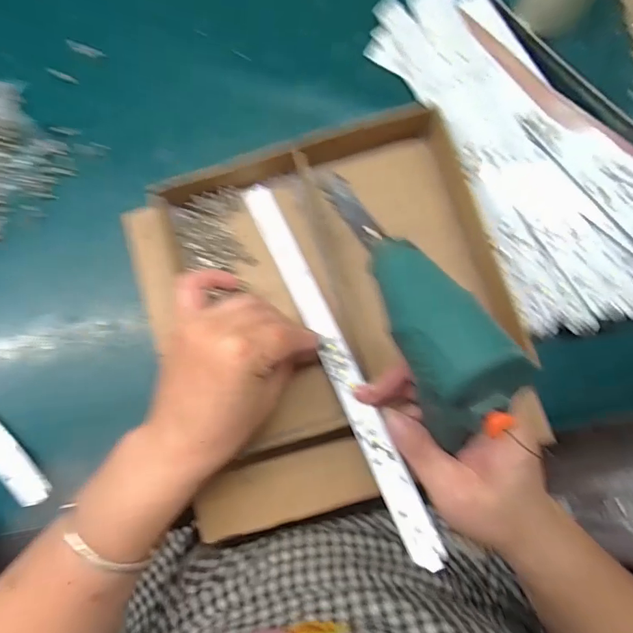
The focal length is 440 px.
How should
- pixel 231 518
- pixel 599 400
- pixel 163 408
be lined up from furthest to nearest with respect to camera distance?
pixel 599 400, pixel 231 518, pixel 163 408

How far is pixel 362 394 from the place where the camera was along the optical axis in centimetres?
28.5

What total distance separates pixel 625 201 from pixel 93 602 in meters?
0.43

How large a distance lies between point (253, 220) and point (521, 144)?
21.5 cm

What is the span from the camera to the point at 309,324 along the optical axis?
0.32 m

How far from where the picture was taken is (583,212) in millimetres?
319

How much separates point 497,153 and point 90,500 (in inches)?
14.51

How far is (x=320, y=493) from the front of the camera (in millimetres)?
311

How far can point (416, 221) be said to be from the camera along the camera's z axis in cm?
34.7

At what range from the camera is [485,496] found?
0.23 metres

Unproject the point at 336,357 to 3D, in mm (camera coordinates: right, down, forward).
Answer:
(14, 29, 306)

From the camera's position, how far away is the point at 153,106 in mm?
376

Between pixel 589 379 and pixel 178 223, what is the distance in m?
0.62

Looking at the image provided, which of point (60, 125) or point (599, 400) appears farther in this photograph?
point (599, 400)

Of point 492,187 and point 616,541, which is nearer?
point 492,187

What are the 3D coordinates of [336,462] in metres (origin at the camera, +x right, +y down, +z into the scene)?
(0.014, 0.102, 0.312)

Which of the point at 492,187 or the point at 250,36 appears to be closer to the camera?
the point at 492,187

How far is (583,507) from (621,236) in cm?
54.4

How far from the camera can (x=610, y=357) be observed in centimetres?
60.8

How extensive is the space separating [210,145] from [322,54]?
0.12 m

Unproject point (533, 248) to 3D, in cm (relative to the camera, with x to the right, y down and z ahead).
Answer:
(15.8, -4.9, 32.3)

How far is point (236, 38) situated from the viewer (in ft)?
1.24

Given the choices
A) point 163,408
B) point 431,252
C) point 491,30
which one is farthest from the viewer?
point 491,30
